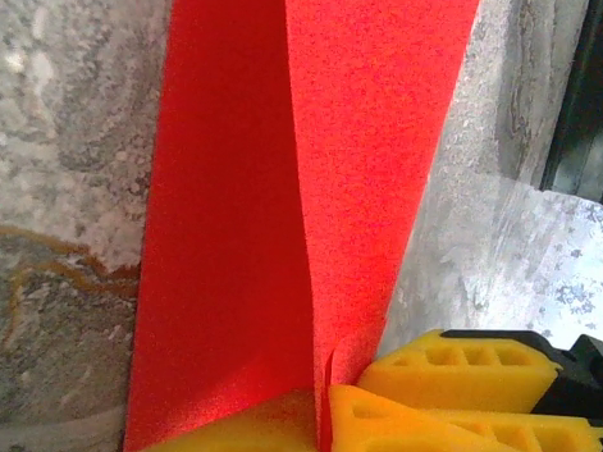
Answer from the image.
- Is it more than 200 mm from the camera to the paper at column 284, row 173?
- Nope
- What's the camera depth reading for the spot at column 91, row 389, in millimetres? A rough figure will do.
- 74 mm
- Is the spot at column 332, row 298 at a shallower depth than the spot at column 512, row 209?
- Yep
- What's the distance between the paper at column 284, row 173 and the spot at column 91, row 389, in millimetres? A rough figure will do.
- 42 mm
